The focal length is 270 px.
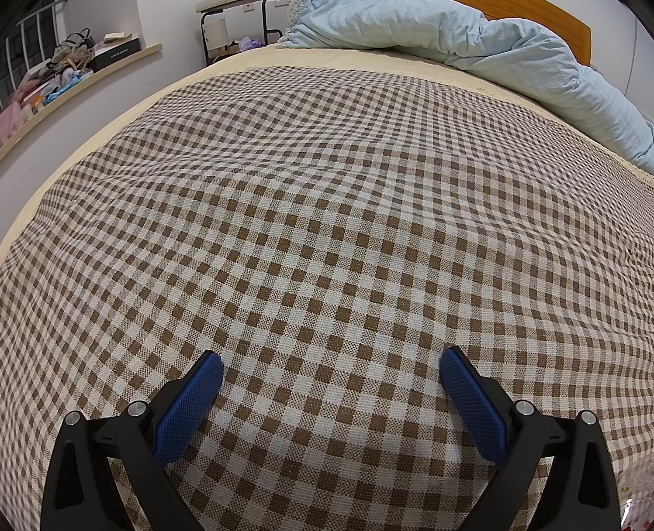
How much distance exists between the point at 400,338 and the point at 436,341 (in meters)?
0.016

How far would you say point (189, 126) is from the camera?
22.3 centimetres

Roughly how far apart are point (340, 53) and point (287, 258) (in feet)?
2.434

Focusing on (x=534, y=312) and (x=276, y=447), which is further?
(x=534, y=312)

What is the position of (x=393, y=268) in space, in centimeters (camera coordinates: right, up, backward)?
(3.1, -0.1, -12.2)

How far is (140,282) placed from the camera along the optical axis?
0.412ft

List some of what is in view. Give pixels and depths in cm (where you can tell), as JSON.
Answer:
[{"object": "light blue duvet", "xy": [464, 36]}, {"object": "brown-and-white checked cloth", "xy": [334, 202], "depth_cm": 14.3}, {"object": "cluttered ledge", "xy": [50, 84]}, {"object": "small side table", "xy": [235, 3]}]

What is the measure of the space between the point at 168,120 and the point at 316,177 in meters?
0.204

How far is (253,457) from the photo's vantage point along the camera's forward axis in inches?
3.11

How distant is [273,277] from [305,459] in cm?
8.1

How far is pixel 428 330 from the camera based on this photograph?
0.346 feet

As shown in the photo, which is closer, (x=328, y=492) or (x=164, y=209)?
(x=328, y=492)

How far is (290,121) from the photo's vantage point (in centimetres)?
23.1

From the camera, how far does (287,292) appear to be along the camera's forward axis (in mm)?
119

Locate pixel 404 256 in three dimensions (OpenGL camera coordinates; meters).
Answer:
(0.037, 0.004, -0.125)

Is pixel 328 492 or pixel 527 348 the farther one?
pixel 527 348

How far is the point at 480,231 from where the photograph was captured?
5.11 inches

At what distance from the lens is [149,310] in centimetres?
11.6
